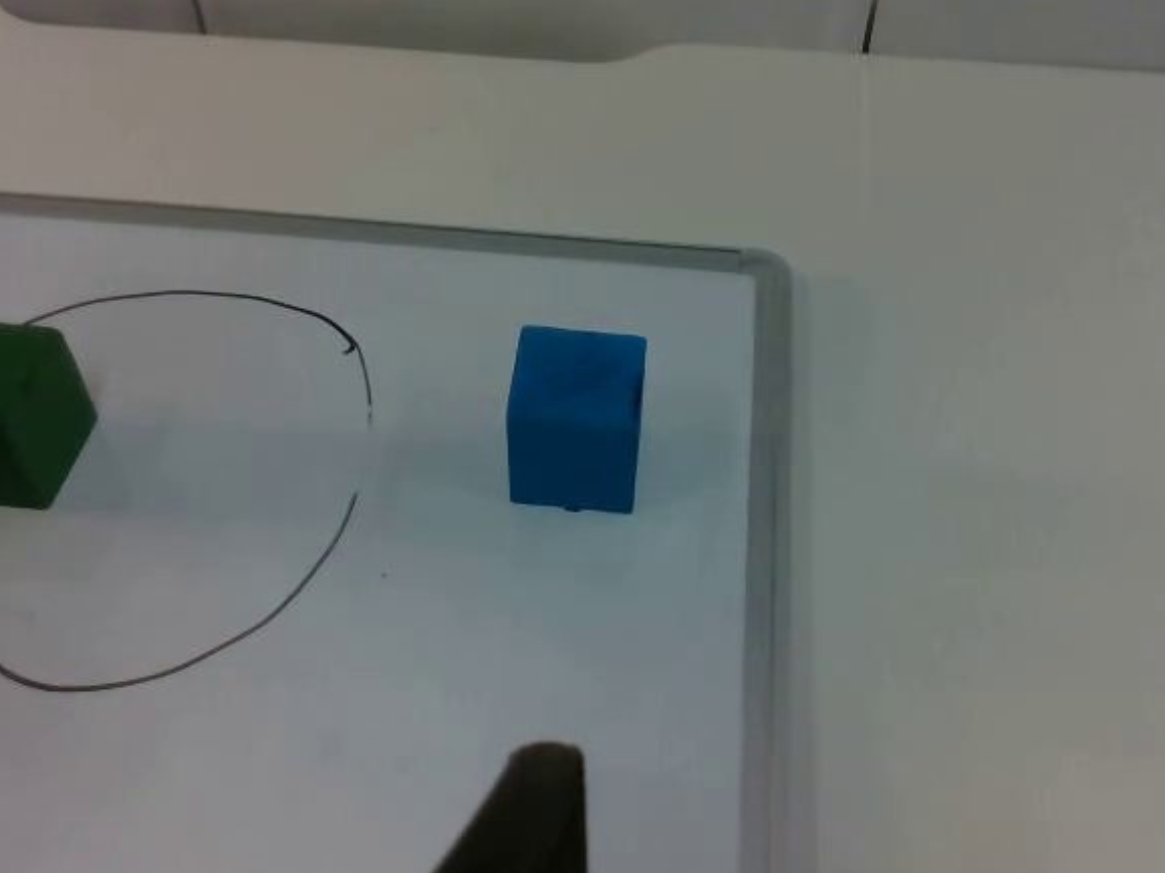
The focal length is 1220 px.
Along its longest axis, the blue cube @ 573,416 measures 2.7 inches.
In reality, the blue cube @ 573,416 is 1.9 inches wide.
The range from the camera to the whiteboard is 15.6 inches.
